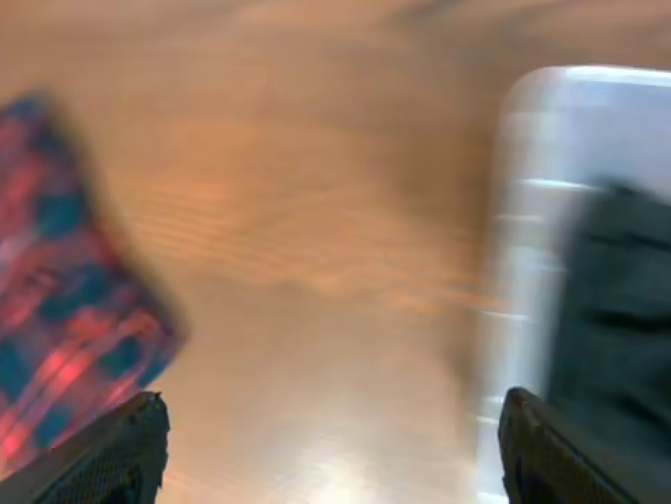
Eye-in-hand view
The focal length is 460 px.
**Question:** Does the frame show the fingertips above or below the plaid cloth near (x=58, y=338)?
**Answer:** below

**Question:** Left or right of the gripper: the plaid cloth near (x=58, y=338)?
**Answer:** left

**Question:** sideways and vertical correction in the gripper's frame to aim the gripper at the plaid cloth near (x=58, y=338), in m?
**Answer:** 0.219 metres left; 0.154 metres down

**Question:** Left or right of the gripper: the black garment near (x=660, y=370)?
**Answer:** right

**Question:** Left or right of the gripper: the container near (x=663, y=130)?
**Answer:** right

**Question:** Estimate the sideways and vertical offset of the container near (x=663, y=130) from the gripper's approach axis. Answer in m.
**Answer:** 0.193 metres right; 0.022 metres up

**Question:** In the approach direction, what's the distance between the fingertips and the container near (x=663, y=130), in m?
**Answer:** 0.189 metres

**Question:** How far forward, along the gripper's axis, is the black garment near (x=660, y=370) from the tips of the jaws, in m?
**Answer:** 0.159 metres

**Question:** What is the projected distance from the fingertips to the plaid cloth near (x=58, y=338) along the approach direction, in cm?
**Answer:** 23.1 centimetres

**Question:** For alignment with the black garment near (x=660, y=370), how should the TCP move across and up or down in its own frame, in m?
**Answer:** 0.220 metres right; 0.126 metres down

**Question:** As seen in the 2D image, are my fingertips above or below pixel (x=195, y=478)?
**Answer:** above

